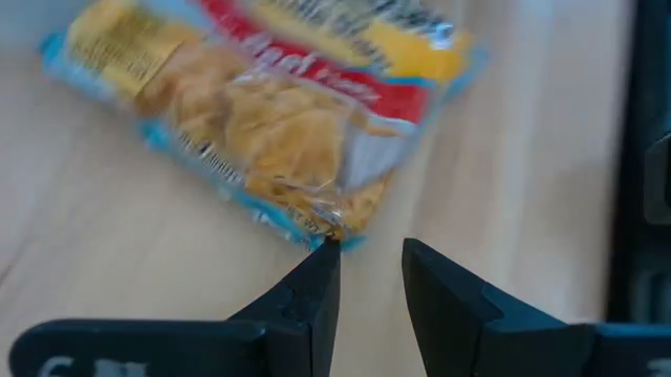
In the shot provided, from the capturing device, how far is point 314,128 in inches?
4.52

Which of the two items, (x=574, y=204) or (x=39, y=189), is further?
(x=574, y=204)

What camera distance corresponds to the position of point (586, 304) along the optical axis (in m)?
0.155

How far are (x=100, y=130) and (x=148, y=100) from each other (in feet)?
0.126

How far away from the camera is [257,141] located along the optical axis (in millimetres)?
113

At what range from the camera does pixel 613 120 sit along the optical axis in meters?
0.179

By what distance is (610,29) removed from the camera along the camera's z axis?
0.192m

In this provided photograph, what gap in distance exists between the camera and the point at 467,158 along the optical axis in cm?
16.1

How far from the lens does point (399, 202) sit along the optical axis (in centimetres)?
15.1

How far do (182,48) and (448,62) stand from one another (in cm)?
10.0

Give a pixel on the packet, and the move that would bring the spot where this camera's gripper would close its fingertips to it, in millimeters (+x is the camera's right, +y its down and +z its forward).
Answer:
[285,134], offset (-28, -38, 4)

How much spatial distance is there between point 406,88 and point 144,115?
95 millimetres

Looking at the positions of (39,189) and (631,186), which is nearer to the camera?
(39,189)

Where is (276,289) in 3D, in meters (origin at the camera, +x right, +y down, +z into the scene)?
(-0.013, 0.020, 0.070)

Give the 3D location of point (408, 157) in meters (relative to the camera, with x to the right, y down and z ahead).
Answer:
(0.032, -0.016, 0.156)

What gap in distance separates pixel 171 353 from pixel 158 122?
103mm

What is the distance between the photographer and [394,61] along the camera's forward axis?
0.129 metres

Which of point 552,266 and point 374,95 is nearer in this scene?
point 374,95
